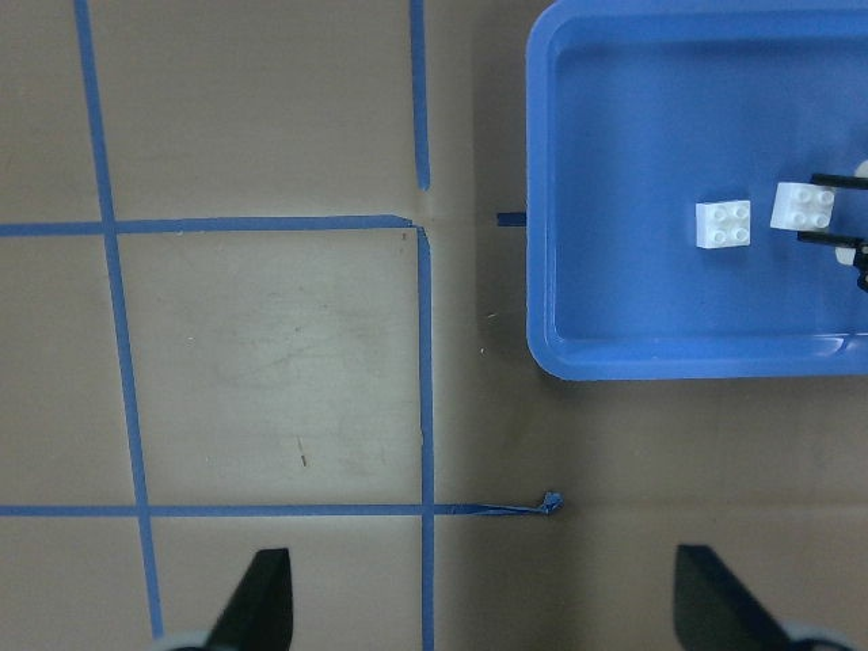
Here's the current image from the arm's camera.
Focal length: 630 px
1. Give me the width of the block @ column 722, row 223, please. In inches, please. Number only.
1.4
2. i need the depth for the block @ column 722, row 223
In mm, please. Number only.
453
